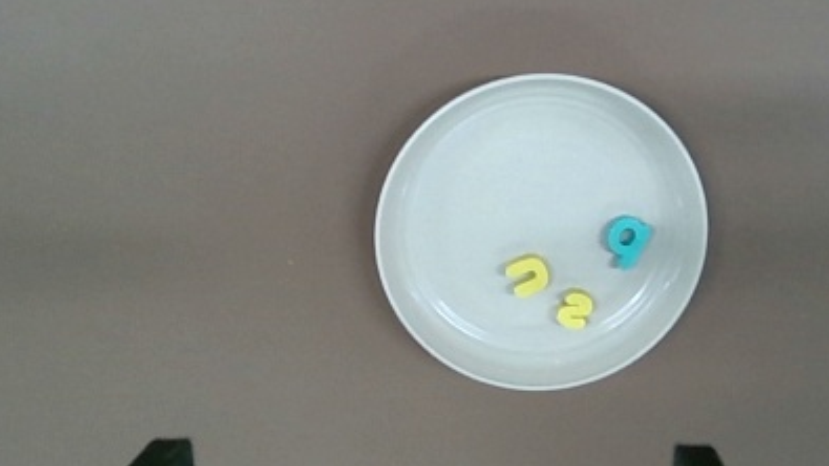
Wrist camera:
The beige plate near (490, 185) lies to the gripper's right.
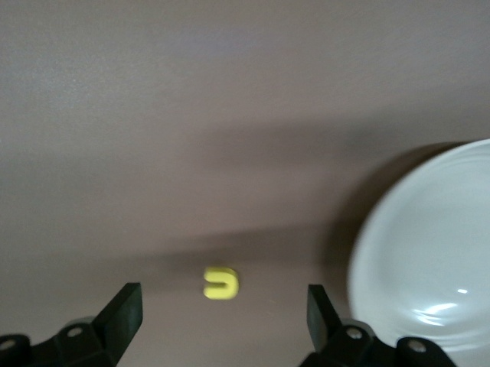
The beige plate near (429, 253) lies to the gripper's right.
